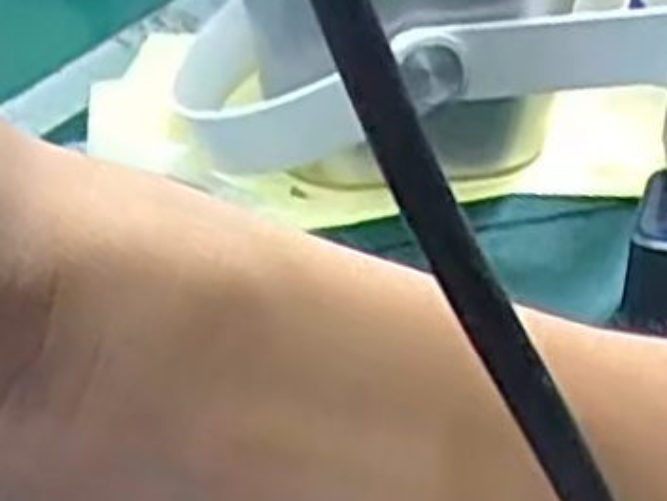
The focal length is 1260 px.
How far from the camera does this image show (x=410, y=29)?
1.529 ft

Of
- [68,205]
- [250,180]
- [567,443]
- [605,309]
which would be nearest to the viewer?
[68,205]

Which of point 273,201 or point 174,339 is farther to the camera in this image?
point 273,201

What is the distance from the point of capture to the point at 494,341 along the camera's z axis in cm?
15.6

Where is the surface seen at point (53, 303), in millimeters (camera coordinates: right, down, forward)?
(-31, 6, 140)

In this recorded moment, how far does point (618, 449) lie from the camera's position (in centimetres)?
20.4

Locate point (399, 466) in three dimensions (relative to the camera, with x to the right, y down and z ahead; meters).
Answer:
(0.010, 0.031, 0.183)

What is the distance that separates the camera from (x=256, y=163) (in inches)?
20.60

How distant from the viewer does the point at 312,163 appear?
519 mm

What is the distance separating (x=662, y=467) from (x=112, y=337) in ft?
0.34

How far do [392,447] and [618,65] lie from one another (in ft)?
1.11

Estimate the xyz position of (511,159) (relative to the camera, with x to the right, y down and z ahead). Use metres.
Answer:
(0.076, -0.039, 0.533)

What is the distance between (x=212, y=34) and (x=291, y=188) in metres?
0.10

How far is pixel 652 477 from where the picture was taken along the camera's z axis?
0.21 metres

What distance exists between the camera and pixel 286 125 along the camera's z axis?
500 mm

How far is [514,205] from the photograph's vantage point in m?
0.52

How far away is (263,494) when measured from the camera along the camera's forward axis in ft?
0.58

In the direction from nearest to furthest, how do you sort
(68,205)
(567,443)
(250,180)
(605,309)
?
(68,205) < (567,443) < (605,309) < (250,180)

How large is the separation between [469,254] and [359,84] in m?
0.03

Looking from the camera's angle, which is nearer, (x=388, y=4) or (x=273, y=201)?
(x=388, y=4)

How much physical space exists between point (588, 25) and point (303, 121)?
4.63 inches

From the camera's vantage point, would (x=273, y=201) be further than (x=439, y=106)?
Yes
